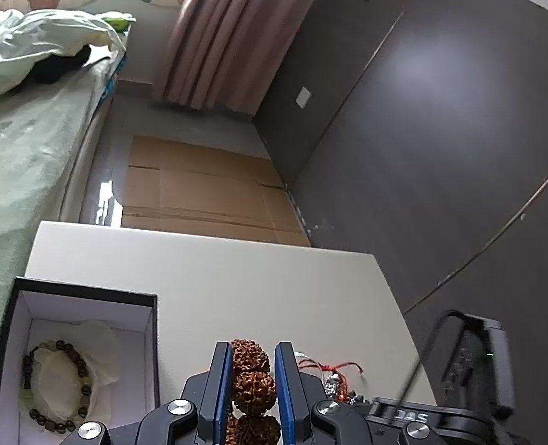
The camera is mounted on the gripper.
Is the gap between the camera and the surface at (241, 384) smaller than 0.19 meters? Return a boolean. True
Is the gap between the camera and the surface at (236, 143) smaller than 3 meters? Return a boolean. True
Is the gap between the camera and the surface at (234, 59) smaller than 0.72 meters? Return a boolean. False
Is the gap between the camera and the surface at (283, 67) smaller than 3.6 meters? Return a boolean. True
Is the gap between the camera and the surface at (286, 80) smaller than 2 meters? Return a boolean. True
Is the gap between the camera and the surface at (335, 93) smaller than 0.5 meters? Return a boolean. False
